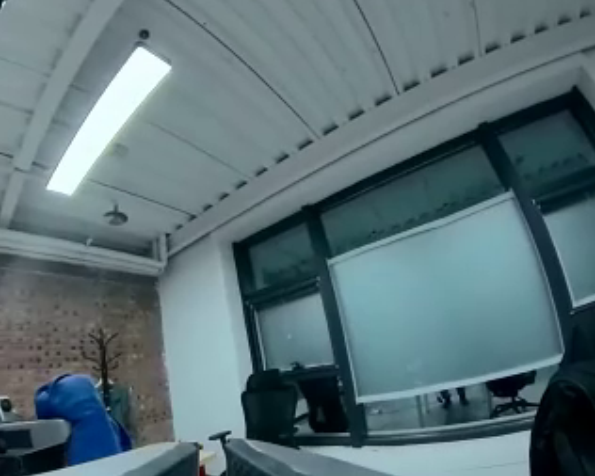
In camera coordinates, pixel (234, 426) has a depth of 2.3 m.
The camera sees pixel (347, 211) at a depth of 2.9 m.
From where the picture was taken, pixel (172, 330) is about 3.0 m away.
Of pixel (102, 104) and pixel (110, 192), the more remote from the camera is pixel (110, 192).
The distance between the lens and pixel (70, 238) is 2.6 m.
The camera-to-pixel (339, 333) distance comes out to 2.4 m.
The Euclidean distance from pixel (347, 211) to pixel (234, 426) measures 2.4 m.
